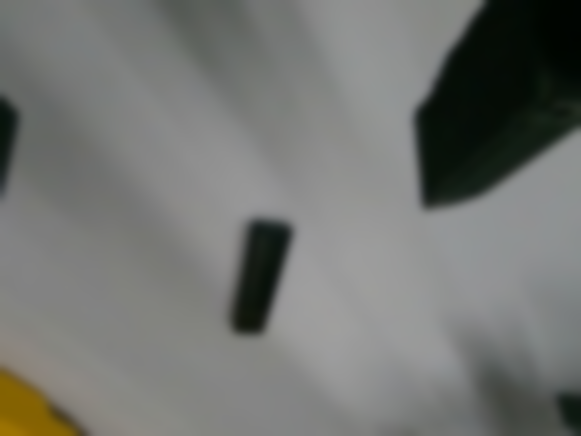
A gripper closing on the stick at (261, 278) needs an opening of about 17 millimetres.
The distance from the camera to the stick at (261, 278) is 187 millimetres.
